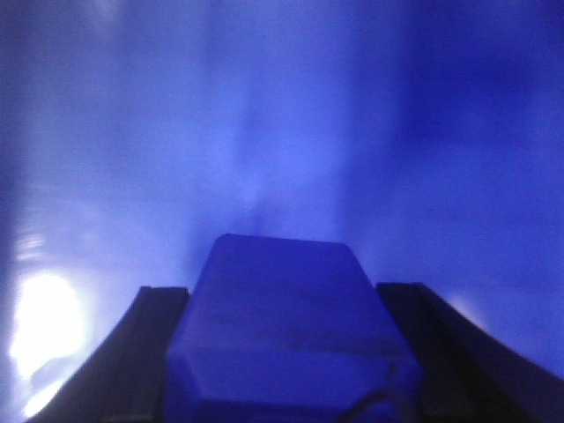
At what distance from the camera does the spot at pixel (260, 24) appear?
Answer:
191 mm
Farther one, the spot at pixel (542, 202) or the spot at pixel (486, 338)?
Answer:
The spot at pixel (542, 202)
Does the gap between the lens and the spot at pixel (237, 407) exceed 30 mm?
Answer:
Yes
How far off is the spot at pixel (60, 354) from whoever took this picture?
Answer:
174 mm
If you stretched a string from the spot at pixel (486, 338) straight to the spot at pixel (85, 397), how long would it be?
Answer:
73 mm
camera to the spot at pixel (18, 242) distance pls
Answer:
176 mm
